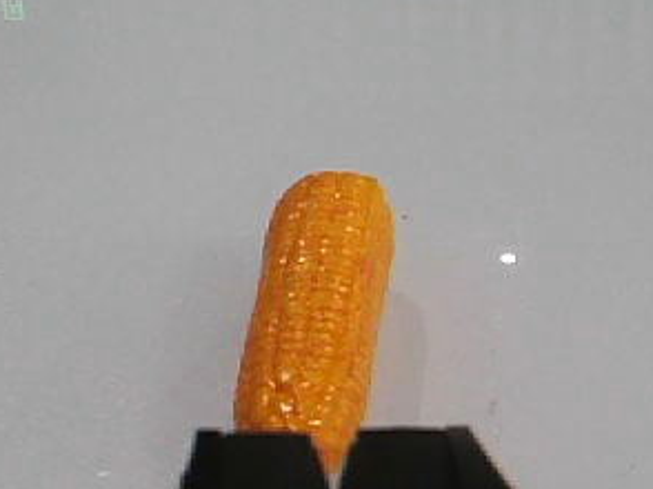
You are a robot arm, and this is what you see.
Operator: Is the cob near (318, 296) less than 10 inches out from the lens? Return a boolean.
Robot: false
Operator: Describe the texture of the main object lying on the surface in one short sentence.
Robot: It is covered in lengthwise rows of small, shiny, bumpy kernels.
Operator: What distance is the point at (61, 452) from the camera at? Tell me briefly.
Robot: The camera depth at the point at (61, 452) is 13 inches.
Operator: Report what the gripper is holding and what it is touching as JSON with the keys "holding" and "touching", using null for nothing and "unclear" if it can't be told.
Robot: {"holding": null, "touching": "unclear"}
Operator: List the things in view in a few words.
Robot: corn cob, black gripper jaws, pale grey surface
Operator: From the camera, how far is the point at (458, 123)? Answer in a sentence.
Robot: The point at (458, 123) lies at roughly 20 inches from the camera.
